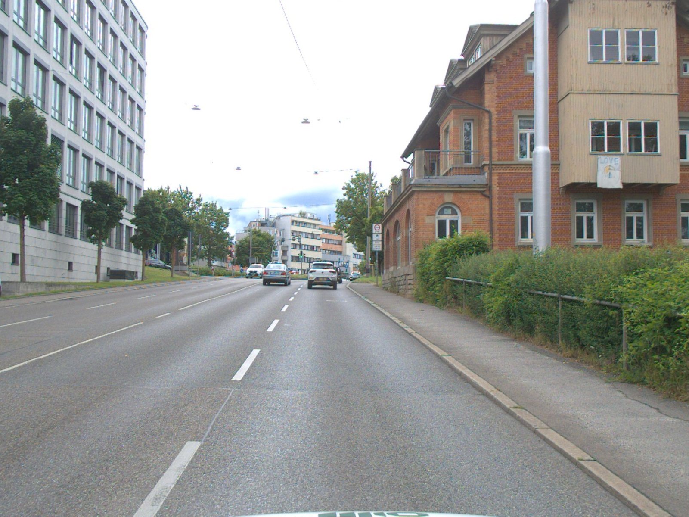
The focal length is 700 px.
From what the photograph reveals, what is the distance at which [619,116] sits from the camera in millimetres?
27923

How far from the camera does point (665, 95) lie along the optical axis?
91.9ft

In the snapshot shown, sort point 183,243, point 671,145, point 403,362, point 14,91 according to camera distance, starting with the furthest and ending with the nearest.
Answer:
point 183,243 → point 14,91 → point 671,145 → point 403,362

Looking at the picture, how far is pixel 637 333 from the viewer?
29.6ft

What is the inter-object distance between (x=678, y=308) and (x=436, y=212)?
21.0 metres

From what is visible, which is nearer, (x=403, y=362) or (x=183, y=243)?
(x=403, y=362)

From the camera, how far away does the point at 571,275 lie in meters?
11.6

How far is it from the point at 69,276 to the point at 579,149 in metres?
31.7

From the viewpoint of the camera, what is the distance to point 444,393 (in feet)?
27.5

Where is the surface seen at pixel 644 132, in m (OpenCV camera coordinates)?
(12.01, -4.82, 27.94)

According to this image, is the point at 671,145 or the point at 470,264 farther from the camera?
the point at 671,145

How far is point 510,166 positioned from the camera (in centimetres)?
2899

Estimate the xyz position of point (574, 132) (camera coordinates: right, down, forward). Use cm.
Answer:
(917, -478, 2778)

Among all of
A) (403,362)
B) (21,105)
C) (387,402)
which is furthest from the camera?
(21,105)

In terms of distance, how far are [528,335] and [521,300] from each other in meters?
1.00

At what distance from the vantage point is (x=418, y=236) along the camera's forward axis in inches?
1127

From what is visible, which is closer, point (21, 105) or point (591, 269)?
point (591, 269)

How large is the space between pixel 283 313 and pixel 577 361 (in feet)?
37.0

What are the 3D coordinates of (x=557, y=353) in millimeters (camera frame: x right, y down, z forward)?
(3490, 1483, 11472)

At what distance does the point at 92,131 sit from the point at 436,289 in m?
33.7

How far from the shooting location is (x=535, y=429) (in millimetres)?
6523

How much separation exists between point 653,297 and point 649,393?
4.05 feet

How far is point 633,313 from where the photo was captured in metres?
8.41
